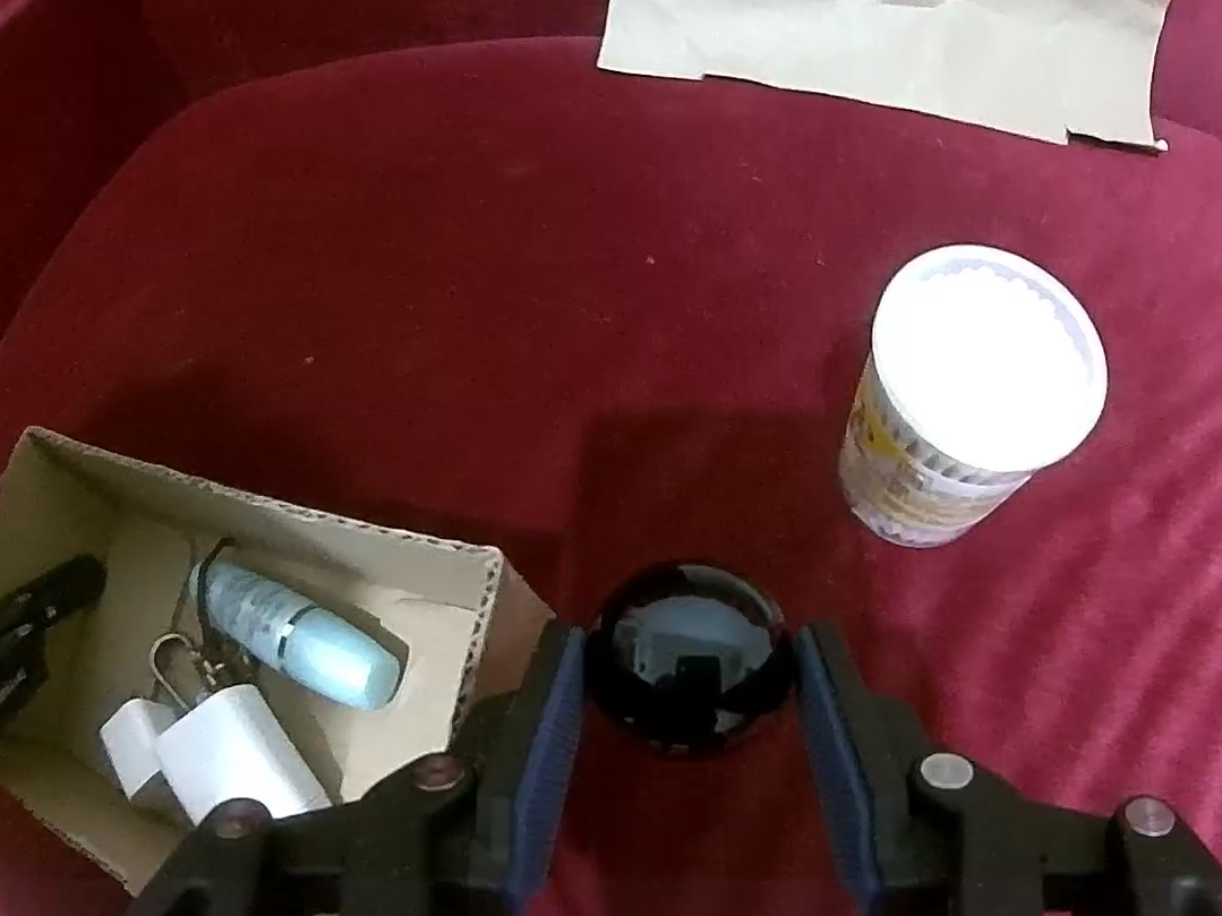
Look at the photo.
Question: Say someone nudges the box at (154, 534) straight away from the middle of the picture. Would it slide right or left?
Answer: Left.

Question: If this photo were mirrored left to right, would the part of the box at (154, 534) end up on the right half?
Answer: Yes.

